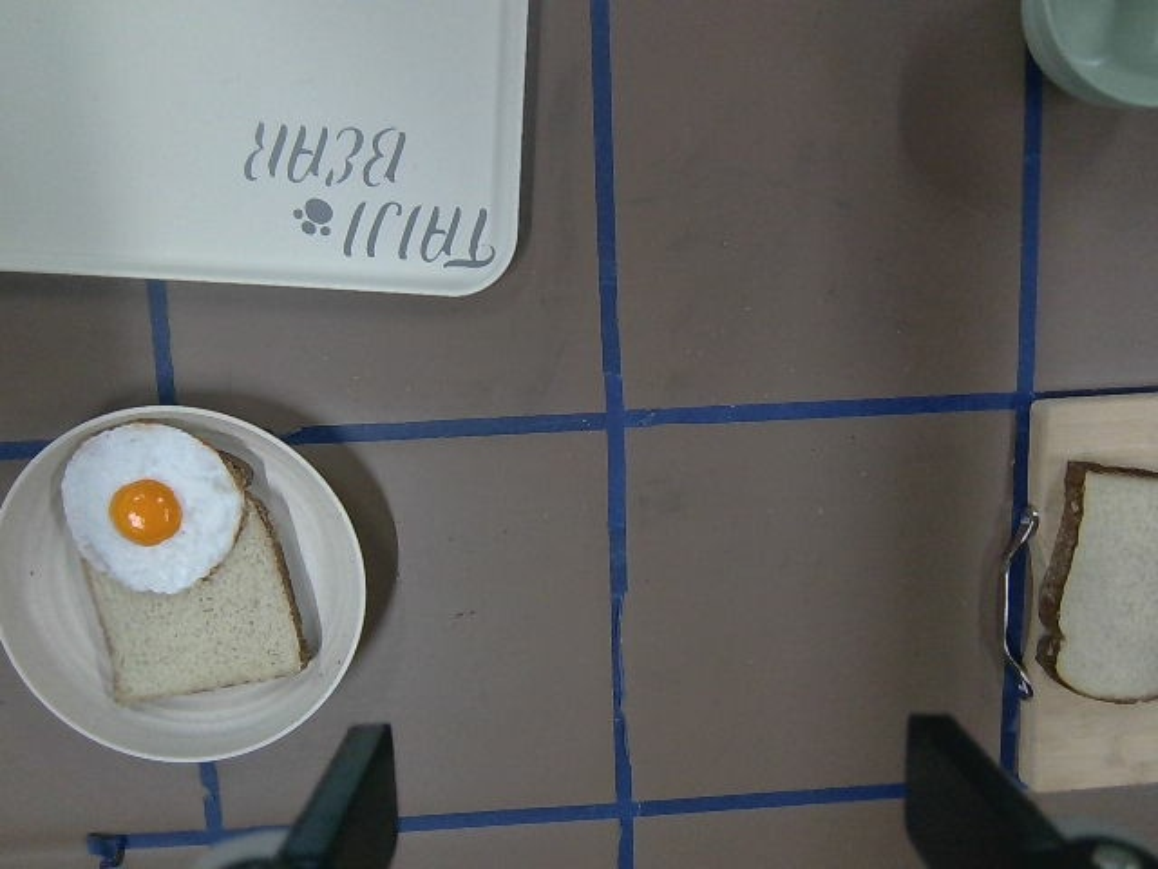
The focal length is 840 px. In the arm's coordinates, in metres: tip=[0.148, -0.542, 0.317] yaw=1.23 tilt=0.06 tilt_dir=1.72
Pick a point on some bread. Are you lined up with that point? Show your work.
Bread: at (1099, 589)
Where the gripper would land: (578, 488)
Gap right in the image ≈ 0.293 m
Gap up in the image ≈ -0.064 m
Image right, in the arm's axes = (cos(yaw), sin(yaw)) = (cos(1.23), sin(1.23)) = (0.334, 0.942)
Image up, in the arm's axes = (-sin(yaw), cos(yaw)) = (-0.942, 0.334)
Move = gap right × image right + gap up × image up = 0.293 × (0.334, 0.942) + (-0.064) × (-0.942, 0.334) = (0.158, 0.255) m
Goal = tip + move = (0.148, -0.542) + (0.158, 0.255) = (0.306, -0.287) m
Distance to move = √(0.158² + 0.255²) = 0.300 m
Lined up (within 0.02 m)? 0.300 ≥ 0.02, so no
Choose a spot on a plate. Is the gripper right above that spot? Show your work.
Plate: at (49, 629)
Where the gripper would land: (578, 488)
Gap right in the image ≈ -0.295 m
Gap up in the image ≈ -0.069 m
Image right, in the arm's axes = (cos(yaw), sin(yaw)) = (cos(1.23), sin(1.23)) = (0.334, 0.942)
Image up, in the arm's axes = (-sin(yaw), cos(yaw)) = (-0.942, 0.334)
Move = gap right × image right + gap up × image up = -0.295 × (0.334, 0.942) + (-0.069) × (-0.942, 0.334) = (-0.034, -0.301) m
Goal = tip + move = (0.148, -0.542) + (-0.034, -0.301) = (0.114, -0.843) m
Distance to move = √((-0.034)² + (-0.301)²) = 0.303 m
Lined up (within 0.02 m)? 0.303 ≥ 0.02, so no
